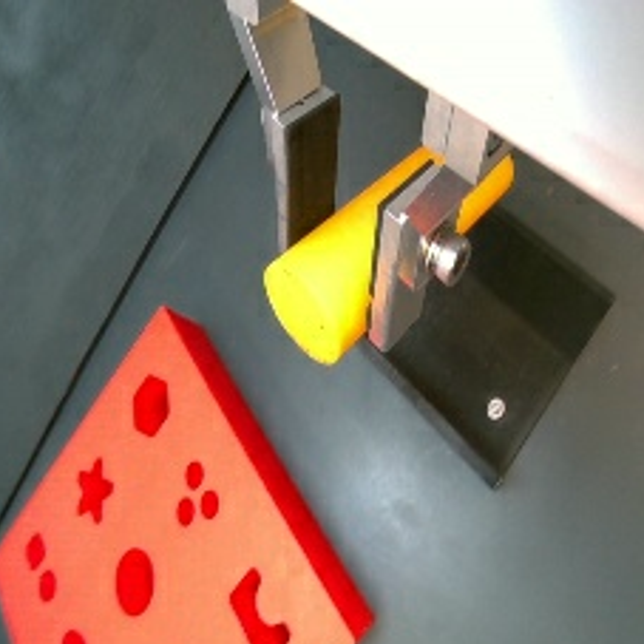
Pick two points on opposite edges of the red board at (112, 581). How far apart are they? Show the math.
Actual span ≈ 24.7 cm
Endpoints: (13, 641), (289, 477)
Span in the image = √((289 − 13)² + (641 − 477)²) = 321 px
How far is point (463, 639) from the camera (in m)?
0.281
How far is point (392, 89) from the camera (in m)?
0.352
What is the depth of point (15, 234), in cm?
38.0
